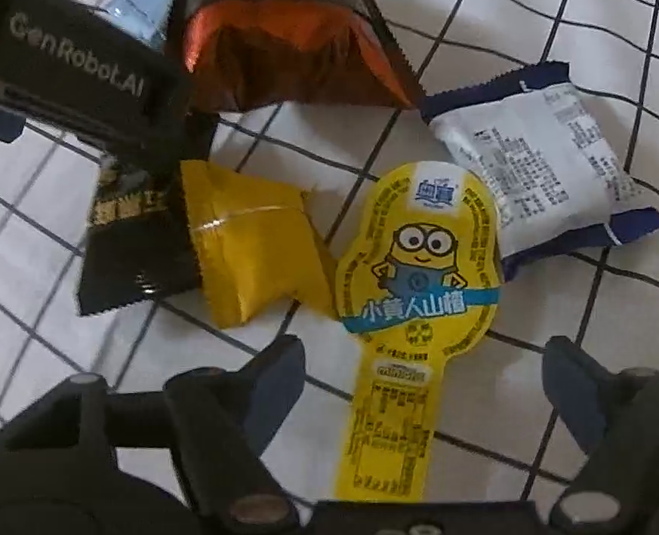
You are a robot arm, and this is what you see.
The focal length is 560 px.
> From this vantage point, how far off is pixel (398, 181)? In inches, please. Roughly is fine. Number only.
8
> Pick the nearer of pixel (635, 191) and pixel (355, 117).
pixel (635, 191)
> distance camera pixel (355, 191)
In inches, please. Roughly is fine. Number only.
8
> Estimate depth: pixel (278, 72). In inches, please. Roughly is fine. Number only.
7
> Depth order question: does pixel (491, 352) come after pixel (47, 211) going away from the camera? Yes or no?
No.
